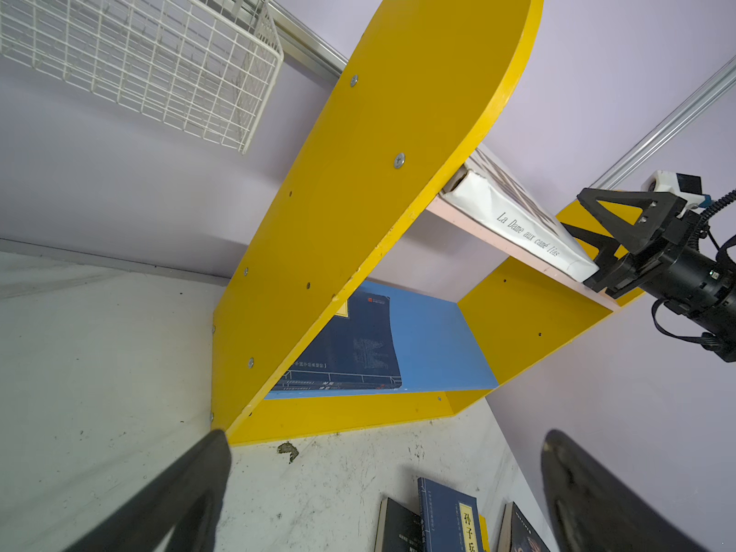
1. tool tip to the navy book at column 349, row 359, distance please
The gap is 315 millimeters.
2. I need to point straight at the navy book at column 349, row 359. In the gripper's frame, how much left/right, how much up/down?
It's 47 millimeters left and 186 millimeters down in the gripper's frame.
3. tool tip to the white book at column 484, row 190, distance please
The gap is 160 millimeters.
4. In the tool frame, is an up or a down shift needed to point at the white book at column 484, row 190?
Move up.
